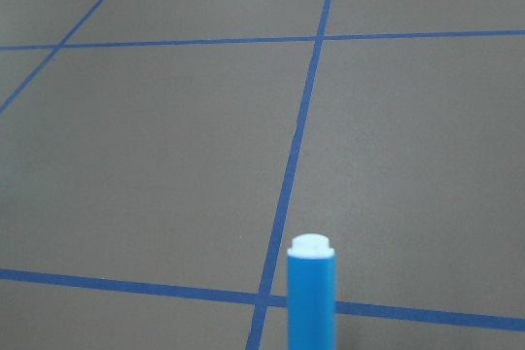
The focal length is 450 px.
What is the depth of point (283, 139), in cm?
48.2
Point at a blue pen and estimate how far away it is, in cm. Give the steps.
Position in the image: (311, 273)
Endpoints: (288, 339), (334, 339)
Size in pixels = 334 - 288 = 46 px
Physical size: about 1.5 cm
Depth = focal length * physical size / size in pixels = 450 * 1.5 / 46 = 14.7 cm
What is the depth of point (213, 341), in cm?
34.0
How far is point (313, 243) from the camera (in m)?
0.146
